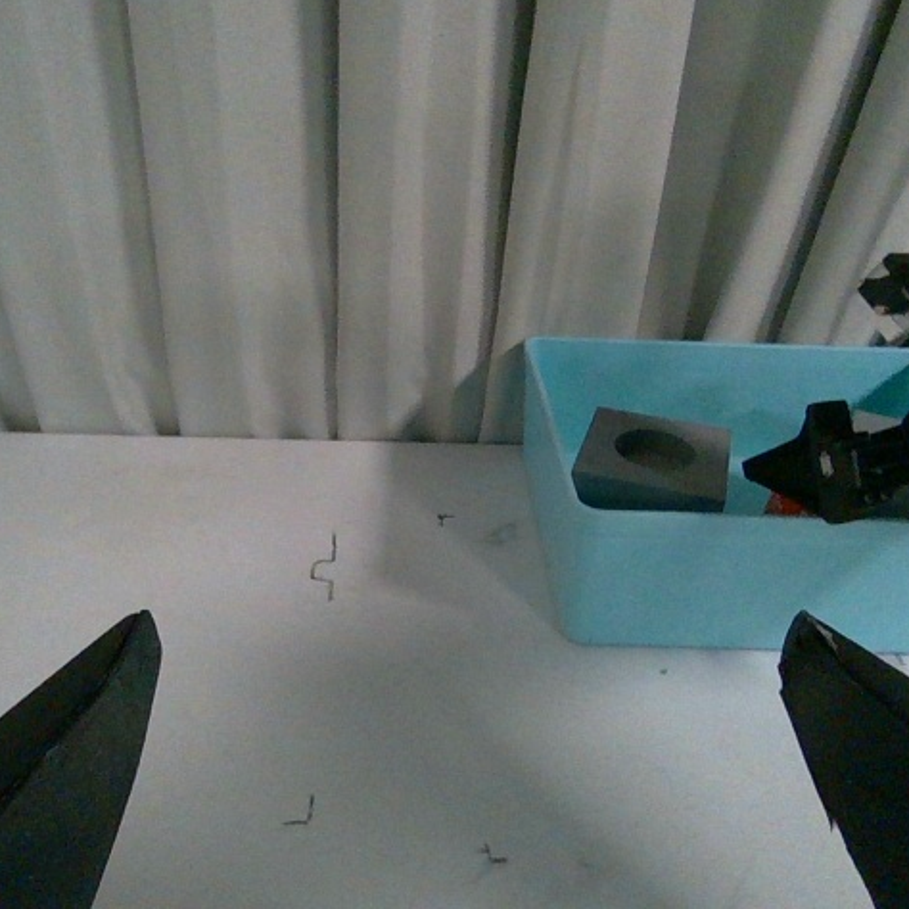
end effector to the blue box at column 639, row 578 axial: 10.0 inches.
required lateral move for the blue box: Right.
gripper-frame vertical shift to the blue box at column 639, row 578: Down: 7.8 inches.
